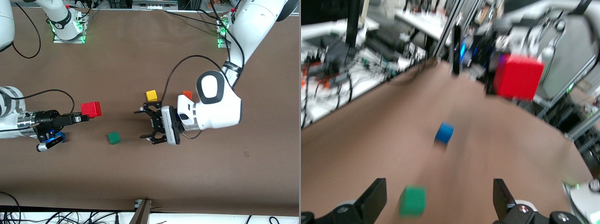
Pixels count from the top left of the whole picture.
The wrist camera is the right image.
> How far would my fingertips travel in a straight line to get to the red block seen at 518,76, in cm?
19.7 cm.
